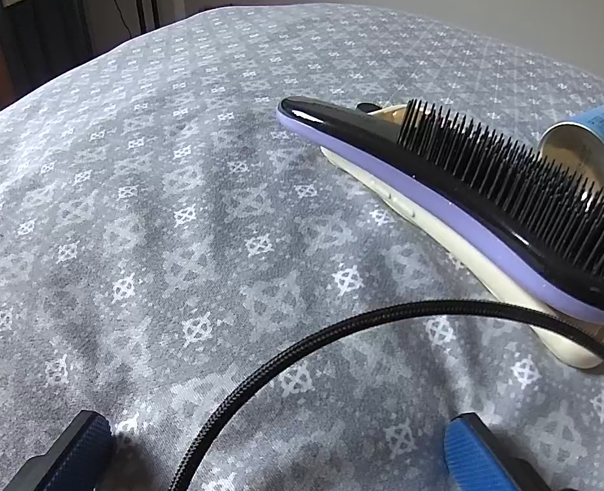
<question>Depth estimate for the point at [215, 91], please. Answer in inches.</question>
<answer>12.2 in</answer>
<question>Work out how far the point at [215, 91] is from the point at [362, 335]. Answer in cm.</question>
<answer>24.9 cm</answer>
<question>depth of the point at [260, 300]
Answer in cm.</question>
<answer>15.9 cm</answer>
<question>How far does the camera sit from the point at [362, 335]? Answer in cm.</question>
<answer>14.7 cm</answer>
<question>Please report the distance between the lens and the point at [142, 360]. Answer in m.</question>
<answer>0.138 m</answer>
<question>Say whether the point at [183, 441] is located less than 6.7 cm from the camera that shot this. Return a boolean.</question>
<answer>false</answer>
